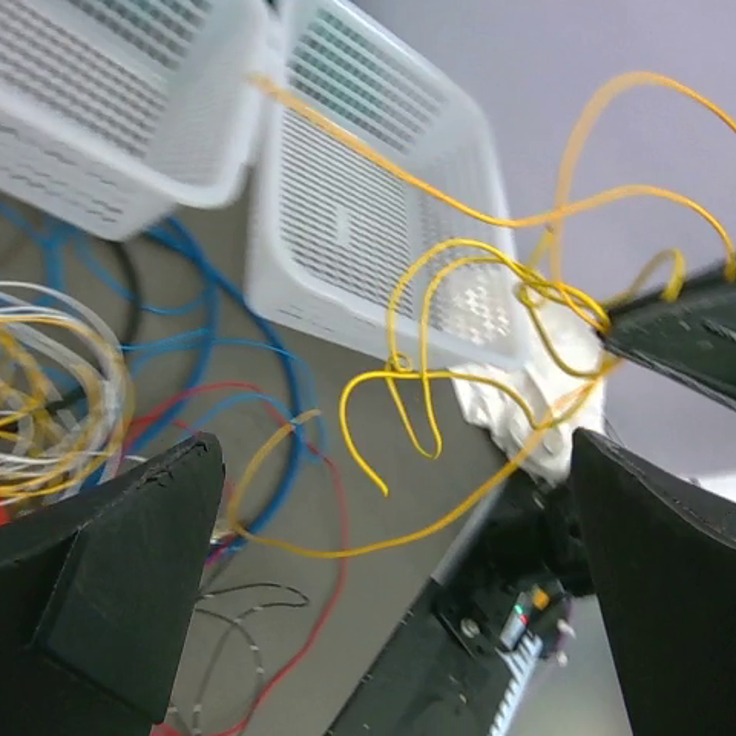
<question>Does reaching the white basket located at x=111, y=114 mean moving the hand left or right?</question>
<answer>It's left for the white basket located at x=111, y=114.</answer>
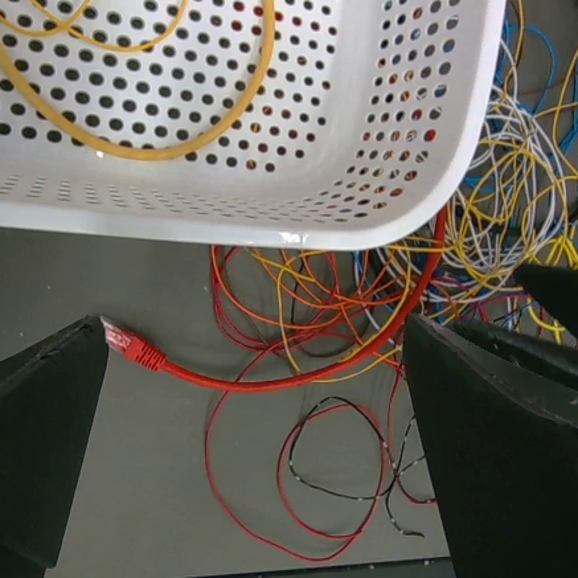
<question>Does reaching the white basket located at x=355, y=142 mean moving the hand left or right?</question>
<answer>It's right for the white basket located at x=355, y=142.</answer>
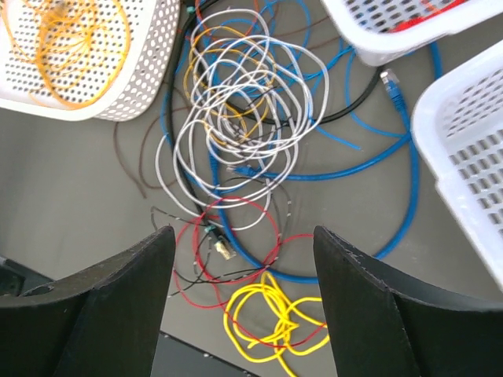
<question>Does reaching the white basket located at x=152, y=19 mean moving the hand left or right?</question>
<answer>It's left for the white basket located at x=152, y=19.</answer>
